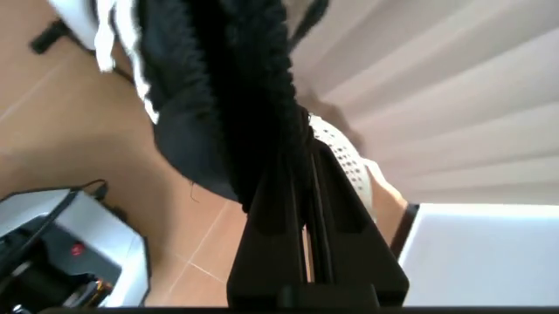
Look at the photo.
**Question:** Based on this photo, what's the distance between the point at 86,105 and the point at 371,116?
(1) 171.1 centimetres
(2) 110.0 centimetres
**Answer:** 2

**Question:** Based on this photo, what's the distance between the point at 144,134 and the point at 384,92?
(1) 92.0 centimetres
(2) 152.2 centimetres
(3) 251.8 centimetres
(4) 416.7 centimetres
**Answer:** 1

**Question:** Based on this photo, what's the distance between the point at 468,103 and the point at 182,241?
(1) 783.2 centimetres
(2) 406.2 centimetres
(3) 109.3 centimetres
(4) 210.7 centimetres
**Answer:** 3

